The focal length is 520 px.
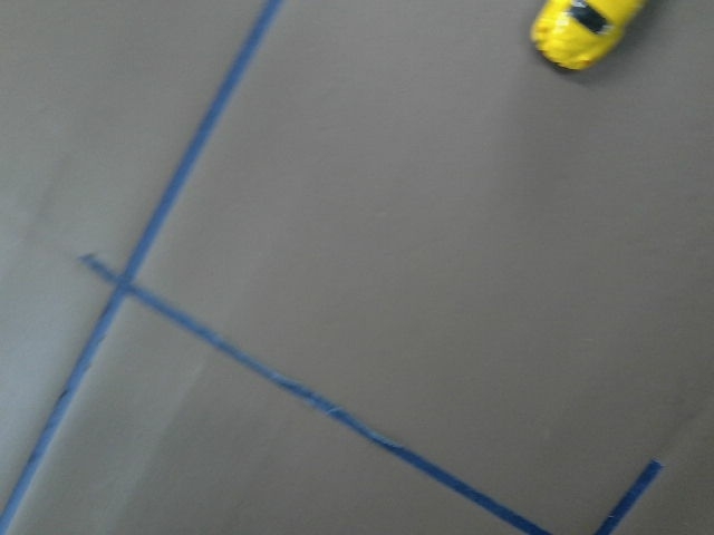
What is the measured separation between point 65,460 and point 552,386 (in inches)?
14.90

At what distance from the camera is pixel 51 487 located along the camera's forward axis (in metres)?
0.414

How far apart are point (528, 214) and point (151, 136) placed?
26.7cm

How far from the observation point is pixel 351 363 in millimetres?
377

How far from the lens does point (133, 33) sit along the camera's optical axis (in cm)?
35.7

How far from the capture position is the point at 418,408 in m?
0.378

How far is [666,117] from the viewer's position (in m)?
0.334

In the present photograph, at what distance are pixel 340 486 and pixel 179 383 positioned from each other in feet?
0.474

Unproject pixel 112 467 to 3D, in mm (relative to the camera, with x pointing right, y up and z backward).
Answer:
(-193, -155, -407)

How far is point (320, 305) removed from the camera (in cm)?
37.3

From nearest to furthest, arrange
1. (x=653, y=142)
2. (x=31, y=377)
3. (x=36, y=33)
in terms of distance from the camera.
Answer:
(x=653, y=142), (x=36, y=33), (x=31, y=377)

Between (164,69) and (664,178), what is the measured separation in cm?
34.4

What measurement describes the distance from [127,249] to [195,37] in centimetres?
15.7

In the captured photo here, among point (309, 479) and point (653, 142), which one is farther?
point (309, 479)

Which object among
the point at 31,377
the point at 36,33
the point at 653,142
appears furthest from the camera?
the point at 31,377

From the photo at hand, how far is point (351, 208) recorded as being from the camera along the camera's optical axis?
0.361 meters

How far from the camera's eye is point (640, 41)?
0.329 m

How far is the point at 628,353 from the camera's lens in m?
0.359

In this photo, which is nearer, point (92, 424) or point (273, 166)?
point (273, 166)

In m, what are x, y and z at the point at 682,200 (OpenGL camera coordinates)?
(0.213, 0.046, -0.340)

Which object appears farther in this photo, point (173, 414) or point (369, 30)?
point (173, 414)

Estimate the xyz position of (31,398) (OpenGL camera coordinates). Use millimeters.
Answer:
(-255, -100, -404)

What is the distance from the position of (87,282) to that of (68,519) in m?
0.198
